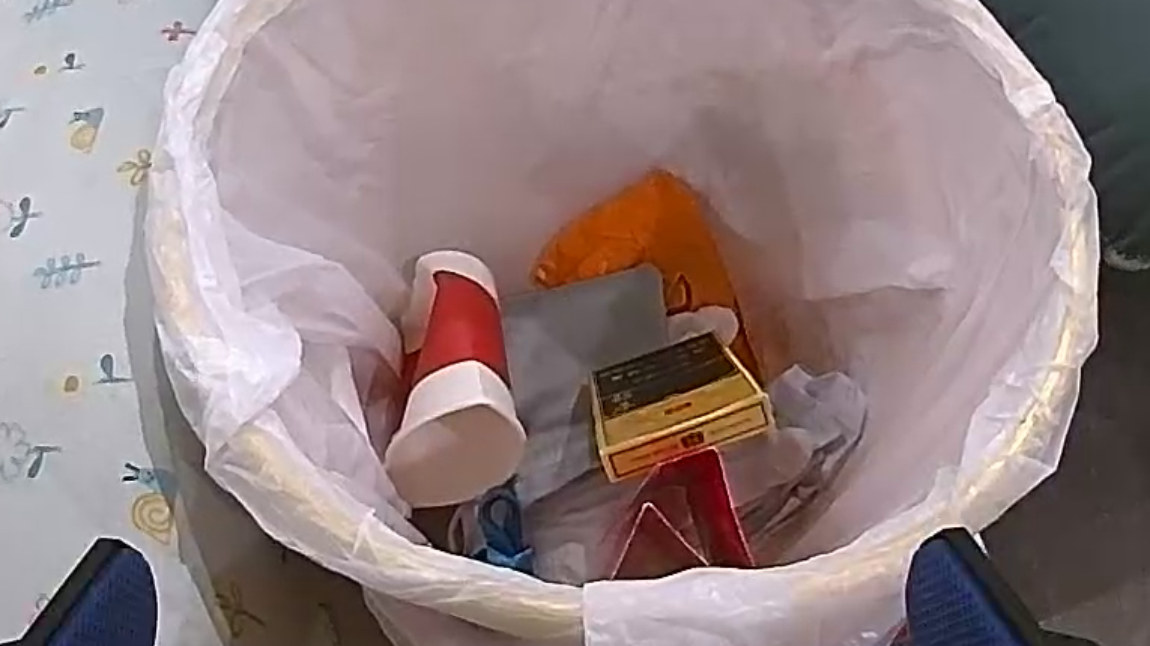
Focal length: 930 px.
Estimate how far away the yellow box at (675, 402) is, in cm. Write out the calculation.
Physical size ≈ 5.5 cm
Edges: (596, 429), (752, 376)
Size in pixels = √((752 − 596)² + (429 − 376)²) = 165 px
Depth = focal length × physical size ÷ size in pixels = 930 × 5.5 ÷ 165 = 31.0 cm
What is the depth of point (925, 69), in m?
0.27
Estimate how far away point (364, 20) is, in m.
0.30
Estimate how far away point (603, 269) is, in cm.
40.0
